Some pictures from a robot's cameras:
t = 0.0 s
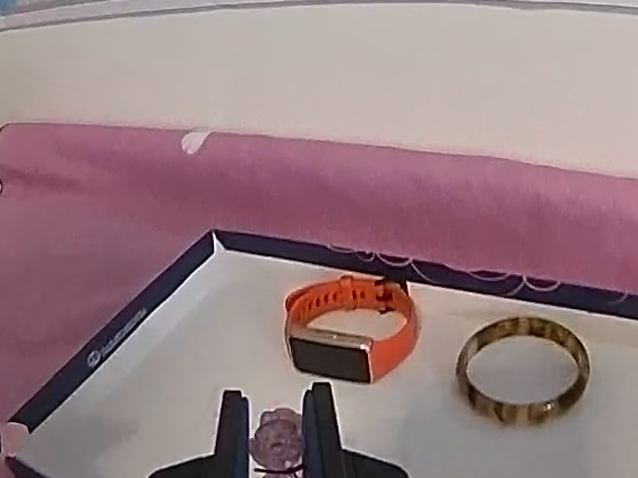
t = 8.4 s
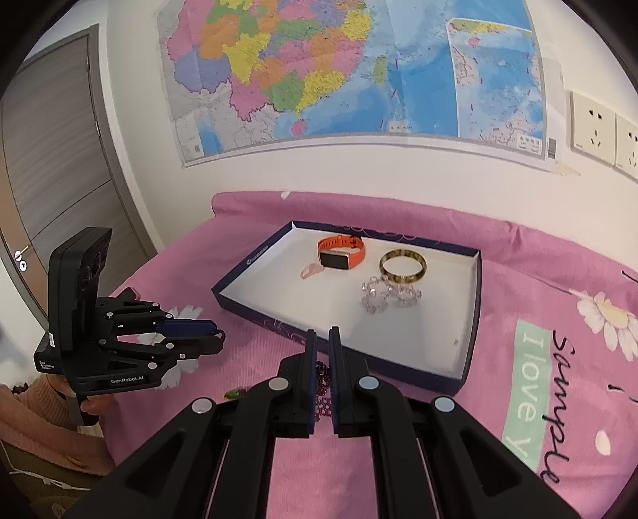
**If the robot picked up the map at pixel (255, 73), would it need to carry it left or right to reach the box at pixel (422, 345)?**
Right

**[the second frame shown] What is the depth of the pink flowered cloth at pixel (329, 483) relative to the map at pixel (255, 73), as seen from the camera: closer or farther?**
Closer

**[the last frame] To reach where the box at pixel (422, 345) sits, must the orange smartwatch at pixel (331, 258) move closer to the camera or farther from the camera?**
Closer

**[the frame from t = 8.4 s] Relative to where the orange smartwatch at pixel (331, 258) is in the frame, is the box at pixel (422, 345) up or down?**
Down

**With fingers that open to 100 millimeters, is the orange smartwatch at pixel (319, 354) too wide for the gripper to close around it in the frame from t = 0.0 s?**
No

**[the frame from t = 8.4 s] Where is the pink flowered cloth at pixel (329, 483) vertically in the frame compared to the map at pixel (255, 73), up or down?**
Down

